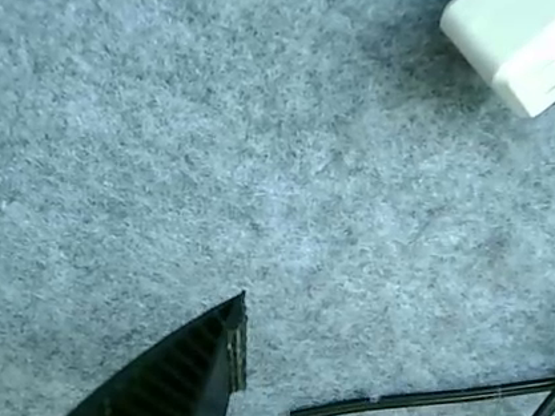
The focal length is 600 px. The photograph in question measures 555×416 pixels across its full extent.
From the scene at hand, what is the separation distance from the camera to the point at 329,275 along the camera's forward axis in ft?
0.553

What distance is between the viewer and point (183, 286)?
0.171 meters

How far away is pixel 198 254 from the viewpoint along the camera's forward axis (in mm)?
165

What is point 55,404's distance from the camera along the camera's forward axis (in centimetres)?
19.8

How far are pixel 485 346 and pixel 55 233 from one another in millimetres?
131

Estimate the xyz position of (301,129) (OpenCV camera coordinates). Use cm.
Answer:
(0.6, -1.9, 14.5)

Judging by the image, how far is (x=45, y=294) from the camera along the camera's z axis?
0.173 m

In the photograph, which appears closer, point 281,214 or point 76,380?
point 281,214

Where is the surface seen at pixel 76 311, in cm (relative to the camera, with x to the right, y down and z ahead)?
(-5.9, 3.1, 17.6)

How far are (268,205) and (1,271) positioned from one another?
78mm

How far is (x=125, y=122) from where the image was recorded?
144 mm

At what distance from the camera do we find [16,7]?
13.0cm

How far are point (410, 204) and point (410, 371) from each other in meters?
0.064

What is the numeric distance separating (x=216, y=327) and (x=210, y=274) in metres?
0.050

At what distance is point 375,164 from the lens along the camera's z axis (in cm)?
15.0

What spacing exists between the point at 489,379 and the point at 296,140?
0.106 meters

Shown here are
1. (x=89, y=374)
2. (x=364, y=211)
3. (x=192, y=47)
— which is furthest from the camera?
(x=89, y=374)

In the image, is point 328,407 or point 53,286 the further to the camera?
point 328,407

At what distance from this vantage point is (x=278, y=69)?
0.450 ft

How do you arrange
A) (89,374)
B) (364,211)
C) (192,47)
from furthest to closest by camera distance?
(89,374)
(364,211)
(192,47)

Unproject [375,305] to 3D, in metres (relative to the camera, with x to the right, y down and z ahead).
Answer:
(0.029, 0.028, 0.175)

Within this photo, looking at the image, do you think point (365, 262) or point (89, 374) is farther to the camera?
point (89, 374)

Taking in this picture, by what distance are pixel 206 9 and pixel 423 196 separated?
0.070m
